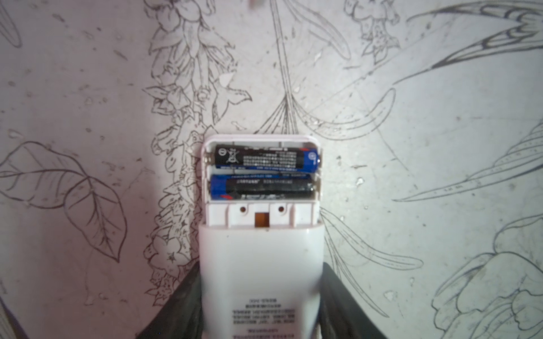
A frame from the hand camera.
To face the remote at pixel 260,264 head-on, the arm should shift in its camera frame up.
